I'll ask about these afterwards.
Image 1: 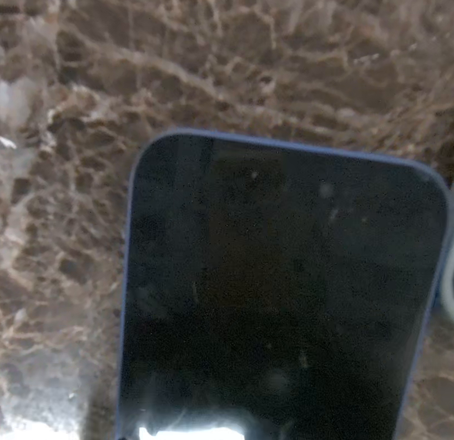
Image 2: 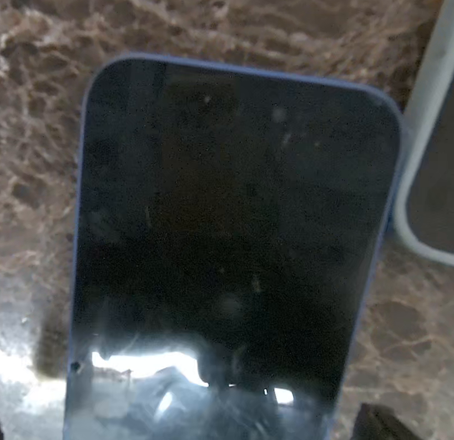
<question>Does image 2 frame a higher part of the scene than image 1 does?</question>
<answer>No.</answer>
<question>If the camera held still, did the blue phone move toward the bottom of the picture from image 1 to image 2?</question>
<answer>No.</answer>
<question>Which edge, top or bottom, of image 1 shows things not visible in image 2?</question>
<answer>Top.</answer>
